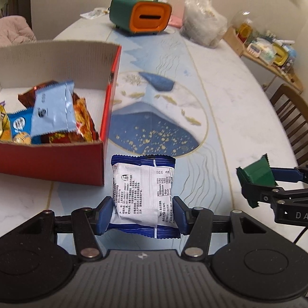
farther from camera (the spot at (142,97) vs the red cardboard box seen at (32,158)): the spot at (142,97)
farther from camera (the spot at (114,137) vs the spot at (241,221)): the spot at (114,137)
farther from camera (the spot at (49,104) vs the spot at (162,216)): the spot at (49,104)
